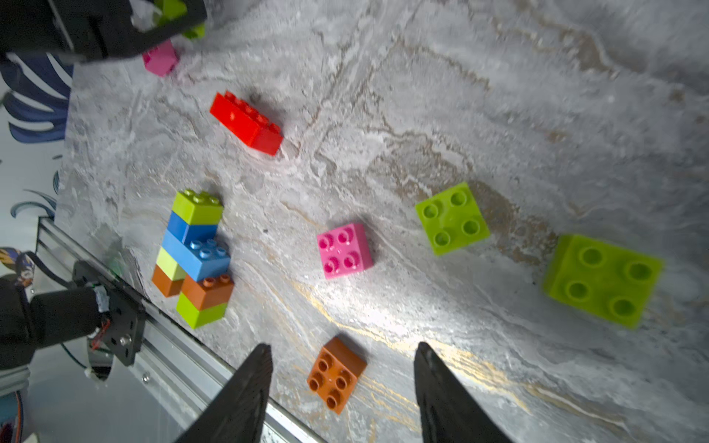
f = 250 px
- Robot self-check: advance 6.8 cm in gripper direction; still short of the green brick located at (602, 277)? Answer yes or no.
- no
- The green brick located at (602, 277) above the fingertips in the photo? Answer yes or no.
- yes
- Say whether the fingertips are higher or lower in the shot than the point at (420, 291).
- lower
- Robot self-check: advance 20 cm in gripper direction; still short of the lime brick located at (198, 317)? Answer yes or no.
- no
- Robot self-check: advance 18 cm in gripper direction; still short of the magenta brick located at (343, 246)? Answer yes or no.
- no
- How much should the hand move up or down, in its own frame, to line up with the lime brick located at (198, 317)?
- down by 8.9 cm
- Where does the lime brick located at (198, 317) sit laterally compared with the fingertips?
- left by 13.3 cm
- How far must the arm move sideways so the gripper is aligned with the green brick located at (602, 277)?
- right by 11.9 cm
